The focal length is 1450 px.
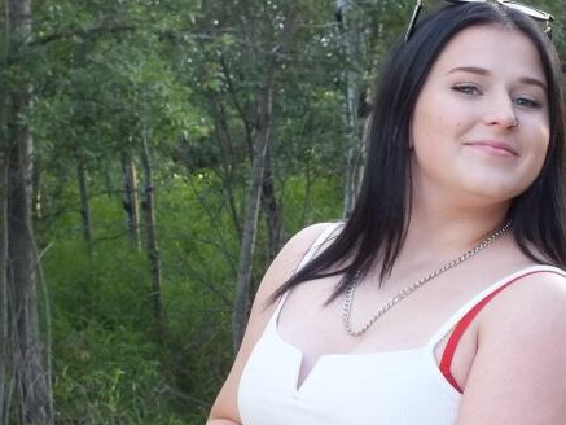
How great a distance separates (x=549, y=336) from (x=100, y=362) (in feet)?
35.6

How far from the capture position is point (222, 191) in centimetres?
1398

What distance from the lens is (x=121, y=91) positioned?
10036 mm

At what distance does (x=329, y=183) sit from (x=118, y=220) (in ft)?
10.2

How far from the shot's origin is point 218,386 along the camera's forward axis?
1353 cm

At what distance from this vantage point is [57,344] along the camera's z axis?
12485mm

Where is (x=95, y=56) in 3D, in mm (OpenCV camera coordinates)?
(-1301, -1080, 10090)

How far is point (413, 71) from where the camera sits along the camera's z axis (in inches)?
93.4

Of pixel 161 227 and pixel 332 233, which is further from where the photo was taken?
pixel 161 227

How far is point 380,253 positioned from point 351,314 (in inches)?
6.1

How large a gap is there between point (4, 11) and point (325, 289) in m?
8.59

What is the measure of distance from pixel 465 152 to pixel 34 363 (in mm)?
9466

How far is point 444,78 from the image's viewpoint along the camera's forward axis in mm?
2330

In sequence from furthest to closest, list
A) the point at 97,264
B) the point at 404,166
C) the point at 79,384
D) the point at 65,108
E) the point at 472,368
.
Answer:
the point at 97,264 → the point at 79,384 → the point at 65,108 → the point at 404,166 → the point at 472,368

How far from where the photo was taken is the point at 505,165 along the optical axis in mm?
2260

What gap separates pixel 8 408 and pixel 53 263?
2.98 metres

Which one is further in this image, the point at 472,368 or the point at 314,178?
the point at 314,178

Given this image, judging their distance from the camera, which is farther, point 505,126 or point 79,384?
point 79,384

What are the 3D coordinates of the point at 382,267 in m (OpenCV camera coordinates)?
(0.16, 0.09, 2.38)

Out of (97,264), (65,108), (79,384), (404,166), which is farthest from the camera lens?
(97,264)

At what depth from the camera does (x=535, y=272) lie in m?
2.12

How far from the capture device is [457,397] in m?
2.07

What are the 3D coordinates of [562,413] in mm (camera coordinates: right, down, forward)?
(391, 281, 2020)
